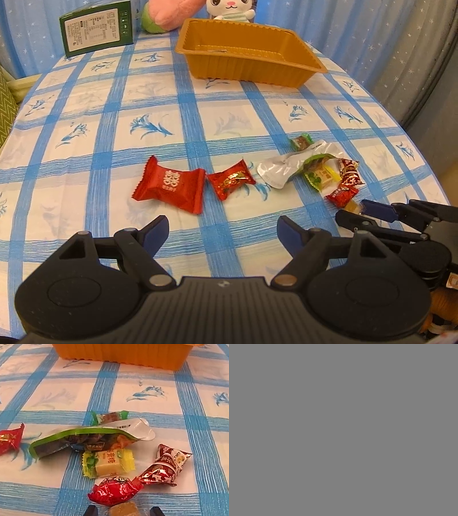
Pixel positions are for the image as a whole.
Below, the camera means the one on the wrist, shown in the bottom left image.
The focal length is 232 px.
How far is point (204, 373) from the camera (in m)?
0.34
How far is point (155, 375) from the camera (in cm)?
33.0
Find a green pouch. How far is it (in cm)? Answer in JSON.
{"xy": [87, 441], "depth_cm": 20.4}
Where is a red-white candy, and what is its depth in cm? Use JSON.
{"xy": [166, 464], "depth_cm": 18.8}
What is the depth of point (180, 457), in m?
0.20
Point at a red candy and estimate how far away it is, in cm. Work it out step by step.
Position in the image: (114, 491)
Endpoints: (89, 499), (141, 482)
Size in the image = sqrt((141 - 89)**2 + (499 - 482)**2) = 55 px
Physical size ~ 4.1 cm
Distance from the camera = focal length * physical size / size in the image = 232 * 4.1 / 55 = 17.3 cm
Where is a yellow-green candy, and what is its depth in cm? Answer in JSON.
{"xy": [108, 462], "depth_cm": 19.4}
